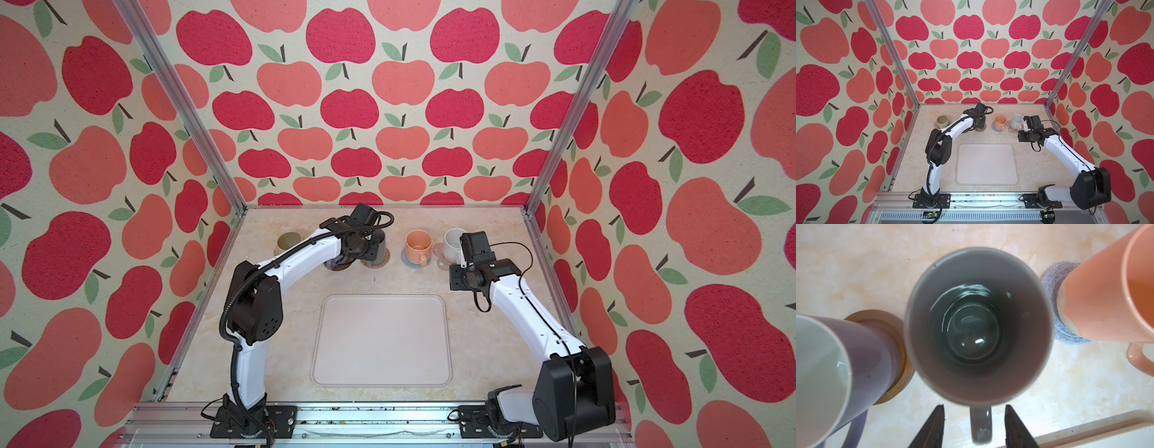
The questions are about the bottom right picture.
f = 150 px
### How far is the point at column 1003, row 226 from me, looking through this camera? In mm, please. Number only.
200

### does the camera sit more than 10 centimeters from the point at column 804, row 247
Yes.

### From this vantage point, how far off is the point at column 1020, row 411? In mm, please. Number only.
201

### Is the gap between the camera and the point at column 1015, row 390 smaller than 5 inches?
Yes.

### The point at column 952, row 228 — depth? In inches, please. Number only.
7.8

